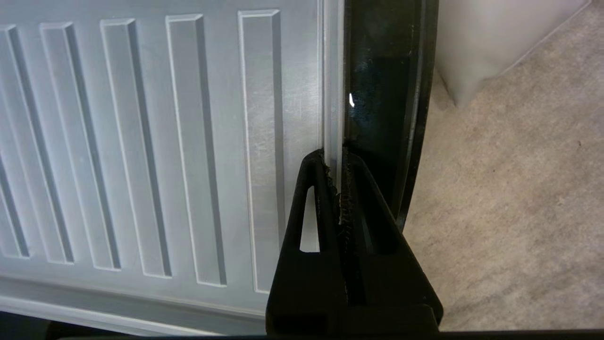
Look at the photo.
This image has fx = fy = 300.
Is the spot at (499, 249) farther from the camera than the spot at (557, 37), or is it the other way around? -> spot at (499, 249)
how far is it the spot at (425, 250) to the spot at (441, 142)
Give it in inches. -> 7.9
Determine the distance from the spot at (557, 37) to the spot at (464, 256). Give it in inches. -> 14.6
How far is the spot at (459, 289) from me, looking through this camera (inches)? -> 22.3
